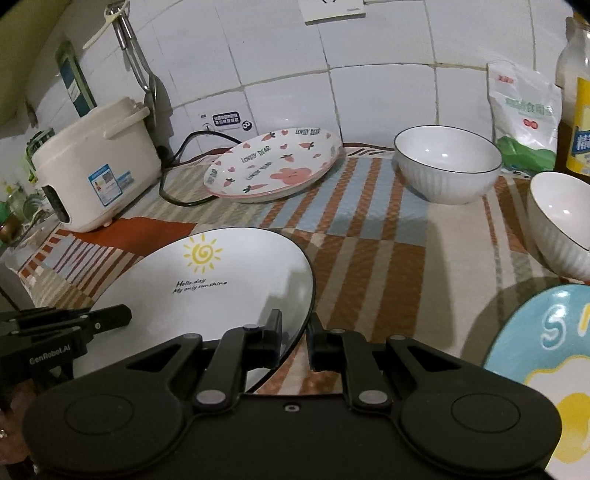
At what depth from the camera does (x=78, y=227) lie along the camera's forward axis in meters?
0.408

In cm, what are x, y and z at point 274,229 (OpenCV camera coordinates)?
(-1.8, -2.9, 29.7)

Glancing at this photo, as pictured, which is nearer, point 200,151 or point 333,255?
point 333,255

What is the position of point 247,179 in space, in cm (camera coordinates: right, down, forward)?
(-6.3, -11.1, 38.6)

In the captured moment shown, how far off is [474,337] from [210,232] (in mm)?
233

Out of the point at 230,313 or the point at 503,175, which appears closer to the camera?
the point at 230,313

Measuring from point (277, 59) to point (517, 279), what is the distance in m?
0.417

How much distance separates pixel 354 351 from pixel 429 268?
0.527 feet

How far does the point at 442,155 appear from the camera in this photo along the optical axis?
0.271m

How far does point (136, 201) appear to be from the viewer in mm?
481

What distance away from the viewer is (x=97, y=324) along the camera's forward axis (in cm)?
17.5

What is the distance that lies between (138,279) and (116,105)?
0.392 m

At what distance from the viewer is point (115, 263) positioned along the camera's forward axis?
34.1 cm

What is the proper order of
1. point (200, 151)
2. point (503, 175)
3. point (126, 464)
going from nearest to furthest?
point (126, 464)
point (503, 175)
point (200, 151)

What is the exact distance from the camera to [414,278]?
0.677ft

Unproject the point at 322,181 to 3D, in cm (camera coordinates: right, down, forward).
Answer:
(4.1, -9.6, 34.3)

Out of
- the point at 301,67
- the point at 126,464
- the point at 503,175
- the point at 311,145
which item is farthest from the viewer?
the point at 311,145

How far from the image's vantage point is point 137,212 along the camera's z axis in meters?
0.440

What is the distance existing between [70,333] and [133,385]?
0.134 m

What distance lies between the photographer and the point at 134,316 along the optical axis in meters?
0.202

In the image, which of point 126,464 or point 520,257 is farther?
point 520,257

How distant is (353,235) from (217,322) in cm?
15.0

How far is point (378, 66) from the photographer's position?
29.5cm
